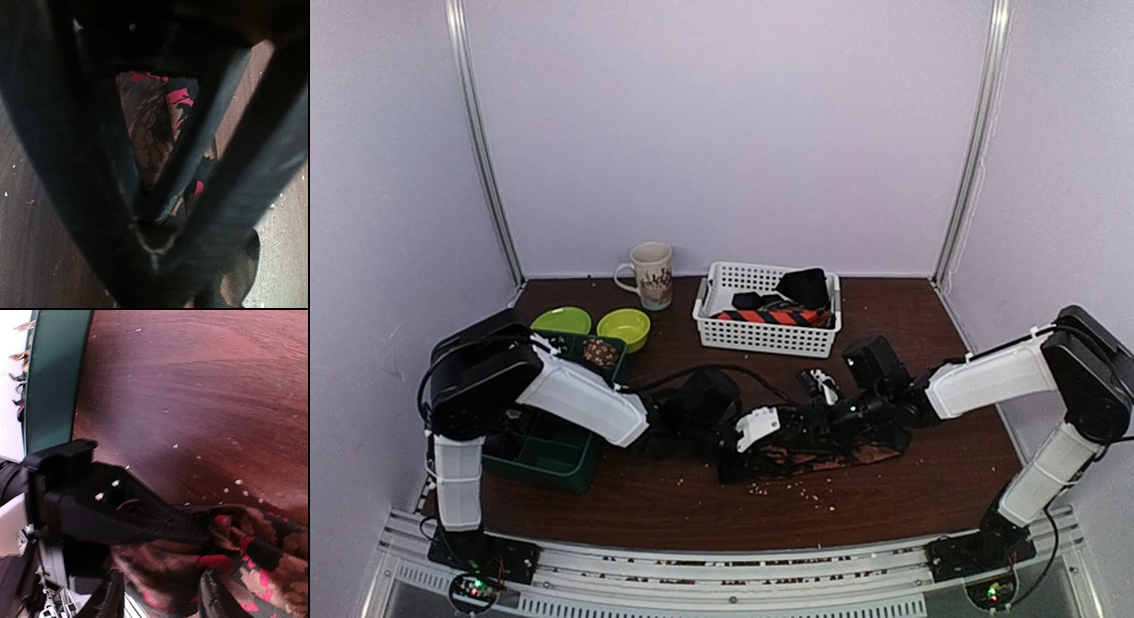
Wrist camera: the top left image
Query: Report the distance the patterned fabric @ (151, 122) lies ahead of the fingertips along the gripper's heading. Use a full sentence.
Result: Along the gripper's pointing direction, the patterned fabric @ (151, 122) lies ahead of the fingertips by 6.6 cm.
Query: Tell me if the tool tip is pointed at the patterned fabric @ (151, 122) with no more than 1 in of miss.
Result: nope
